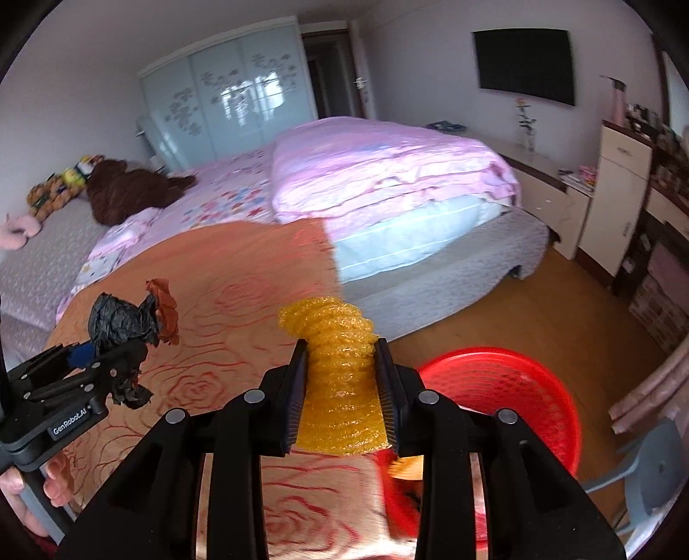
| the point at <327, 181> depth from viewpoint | 0.68 m. |
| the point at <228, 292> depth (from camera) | 0.31 m. |
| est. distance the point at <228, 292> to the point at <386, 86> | 3.81 m. |
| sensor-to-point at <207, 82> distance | 2.37 m. |
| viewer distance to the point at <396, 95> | 2.76 m. |
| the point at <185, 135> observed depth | 2.69 m. |
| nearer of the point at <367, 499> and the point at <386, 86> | The point at <367, 499>. |
